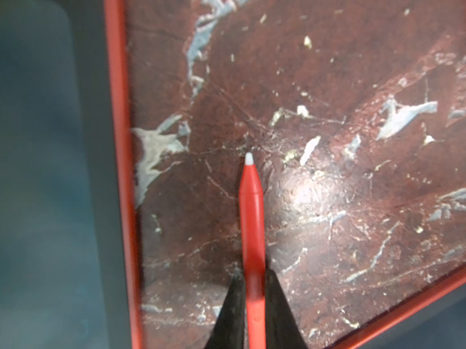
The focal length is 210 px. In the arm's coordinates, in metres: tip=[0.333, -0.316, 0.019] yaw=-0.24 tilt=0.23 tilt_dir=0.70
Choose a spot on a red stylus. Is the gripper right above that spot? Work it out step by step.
Red stylus: at (249, 194)
Going straight down, the gripper lands at: (254, 278)
Gap right in the picture ~ -0.003 m
Gap up in the picture ~ 0.041 m
Picture right, in the arm's axes = (cos(yaw), sin(yaw)) = (cos(-0.24), sin(-0.24)) = (0.971, -0.238)
Picture up, in the arm's axes = (-sin(yaw), cos(yaw)) = (0.238, 0.971)
Move = gap right * picture right + gap up * picture up = -0.003 * (0.971, -0.238) + 0.041 * (0.238, 0.971) = (0.007, 0.041) m
Goal = tip + move = (0.333, -0.316) + (0.007, 0.041) = (0.340, -0.275) m
Distance to move = sqrt(0.007**2 + 0.041**2) = 0.042 m
Lined up (within 0.02 m)? 0.042 >= 0.02, so no
